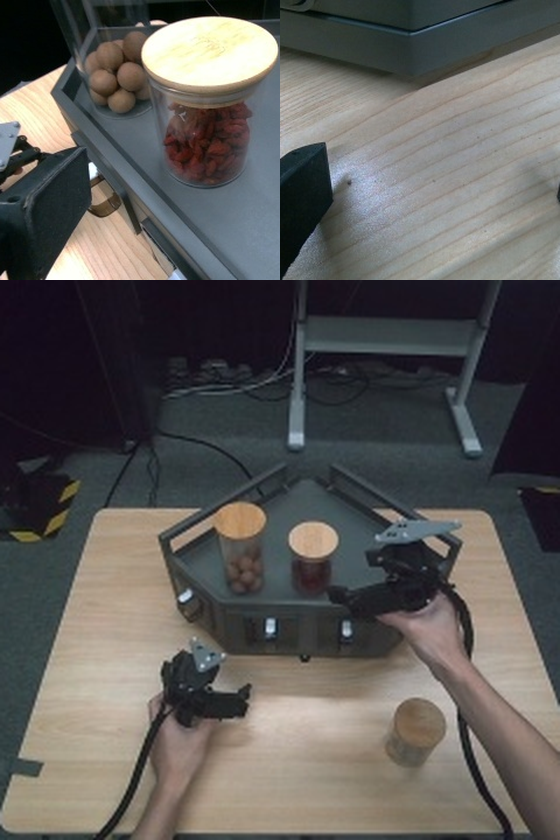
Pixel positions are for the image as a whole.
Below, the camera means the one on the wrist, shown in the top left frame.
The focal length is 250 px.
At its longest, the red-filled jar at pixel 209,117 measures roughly 10.1 centimeters.
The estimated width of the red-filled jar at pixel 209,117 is 5.5 centimeters.
